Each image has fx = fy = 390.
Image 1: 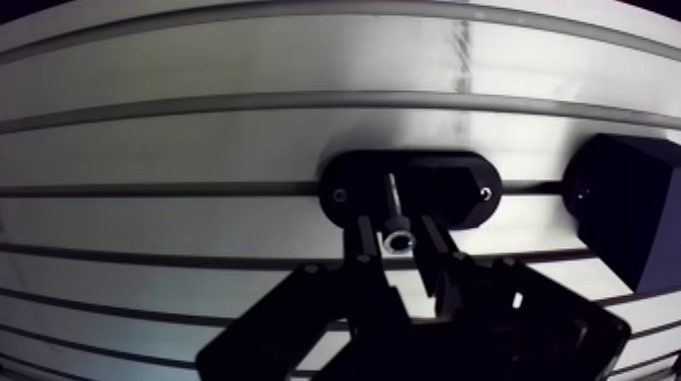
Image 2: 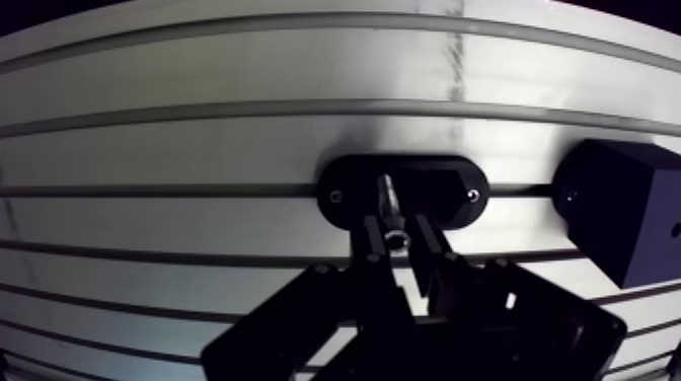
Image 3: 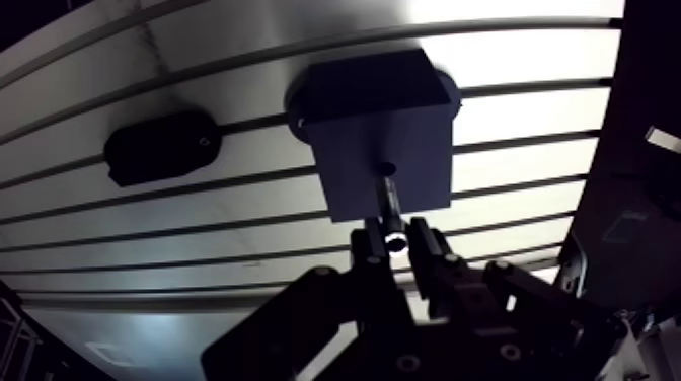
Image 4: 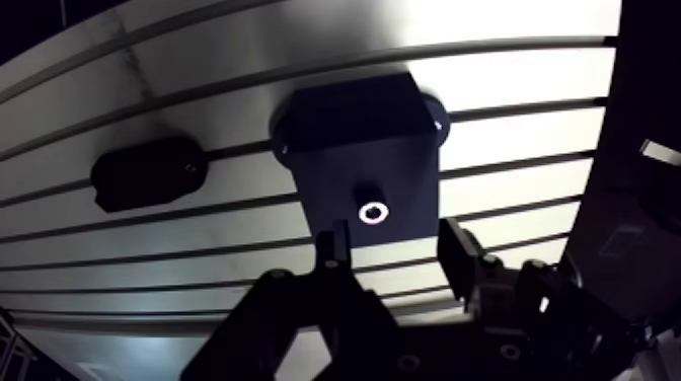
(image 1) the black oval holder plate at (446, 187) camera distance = 20.3 centimetres
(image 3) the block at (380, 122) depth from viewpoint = 19.0 centimetres
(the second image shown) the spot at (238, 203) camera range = 23.9 centimetres
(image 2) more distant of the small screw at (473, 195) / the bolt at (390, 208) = The small screw
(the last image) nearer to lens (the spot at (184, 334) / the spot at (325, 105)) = The spot at (325, 105)
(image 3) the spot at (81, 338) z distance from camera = 54.1 centimetres
